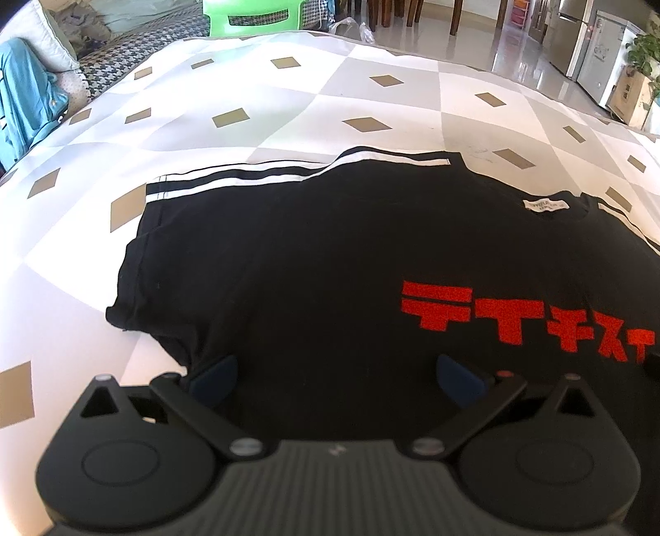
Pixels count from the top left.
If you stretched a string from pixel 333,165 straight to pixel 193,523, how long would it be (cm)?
Between pixel 333,165 and pixel 193,523, the distance is 23.3 centimetres.
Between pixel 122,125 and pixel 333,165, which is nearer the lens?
Between pixel 333,165 and pixel 122,125, the one more in the foreground is pixel 333,165.
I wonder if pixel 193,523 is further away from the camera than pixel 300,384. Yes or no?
no
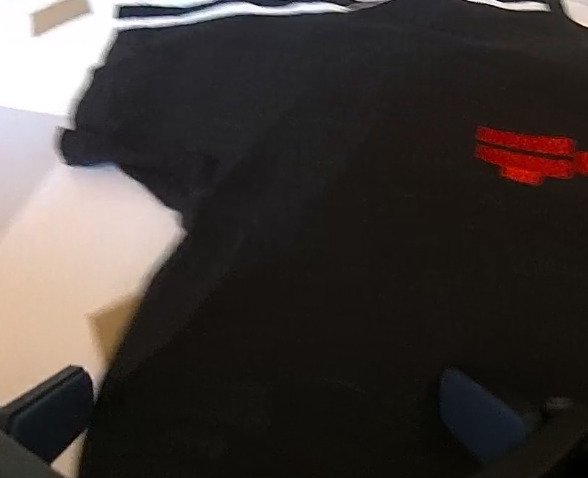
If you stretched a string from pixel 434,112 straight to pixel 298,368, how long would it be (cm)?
Between pixel 434,112 and pixel 298,368, the distance is 12.3 centimetres.
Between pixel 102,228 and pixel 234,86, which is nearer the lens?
Between pixel 234,86 and pixel 102,228, the one more in the foreground is pixel 102,228.
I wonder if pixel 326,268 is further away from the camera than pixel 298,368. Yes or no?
yes
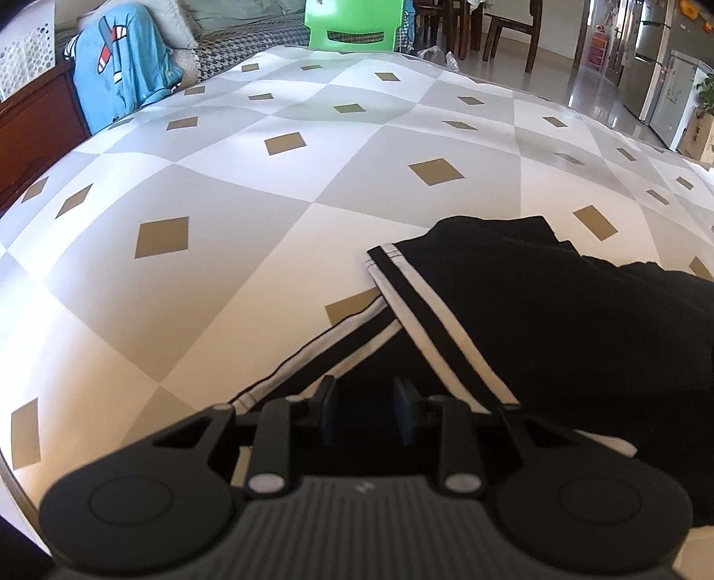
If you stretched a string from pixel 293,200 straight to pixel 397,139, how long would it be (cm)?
Between pixel 293,200 and pixel 397,139, the distance is 15.9 centimetres.
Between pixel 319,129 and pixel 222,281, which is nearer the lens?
Between pixel 222,281 and pixel 319,129, the one more in the foreground is pixel 222,281.
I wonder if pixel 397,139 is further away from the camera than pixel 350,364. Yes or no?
yes
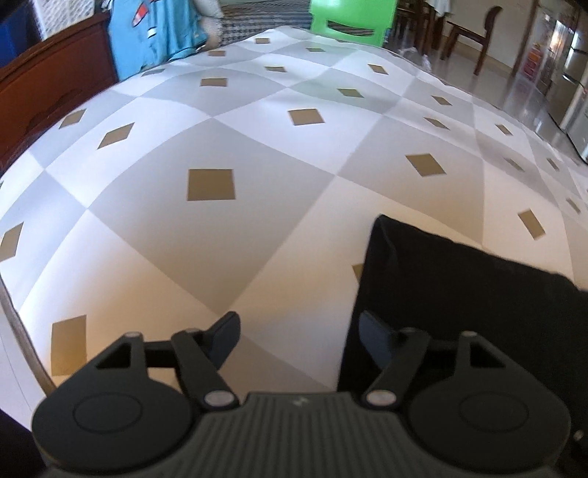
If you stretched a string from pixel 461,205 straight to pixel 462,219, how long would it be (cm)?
Between pixel 461,205 and pixel 462,219, the distance is 2.3 centimetres.
